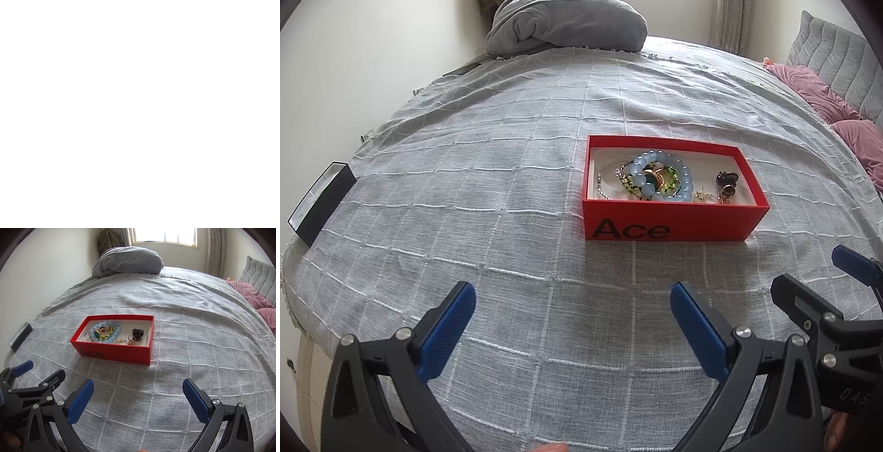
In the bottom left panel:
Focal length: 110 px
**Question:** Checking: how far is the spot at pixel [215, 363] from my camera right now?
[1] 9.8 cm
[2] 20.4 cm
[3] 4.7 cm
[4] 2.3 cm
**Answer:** [2] 20.4 cm

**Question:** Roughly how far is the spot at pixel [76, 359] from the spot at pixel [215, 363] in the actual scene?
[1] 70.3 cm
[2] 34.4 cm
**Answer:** [2] 34.4 cm

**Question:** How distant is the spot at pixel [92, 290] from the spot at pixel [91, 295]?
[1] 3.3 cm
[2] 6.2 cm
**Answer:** [2] 6.2 cm

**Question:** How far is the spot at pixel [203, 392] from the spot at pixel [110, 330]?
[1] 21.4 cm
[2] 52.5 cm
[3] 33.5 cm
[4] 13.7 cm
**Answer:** [1] 21.4 cm

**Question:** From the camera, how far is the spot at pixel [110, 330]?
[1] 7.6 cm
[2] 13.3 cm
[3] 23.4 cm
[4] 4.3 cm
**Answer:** [3] 23.4 cm

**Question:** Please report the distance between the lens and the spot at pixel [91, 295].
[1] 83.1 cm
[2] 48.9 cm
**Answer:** [2] 48.9 cm

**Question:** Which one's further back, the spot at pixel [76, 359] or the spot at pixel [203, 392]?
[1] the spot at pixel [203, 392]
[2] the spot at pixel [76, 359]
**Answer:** [2] the spot at pixel [76, 359]

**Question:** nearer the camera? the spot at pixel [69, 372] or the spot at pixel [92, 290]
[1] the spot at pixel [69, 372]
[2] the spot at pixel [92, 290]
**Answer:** [1] the spot at pixel [69, 372]

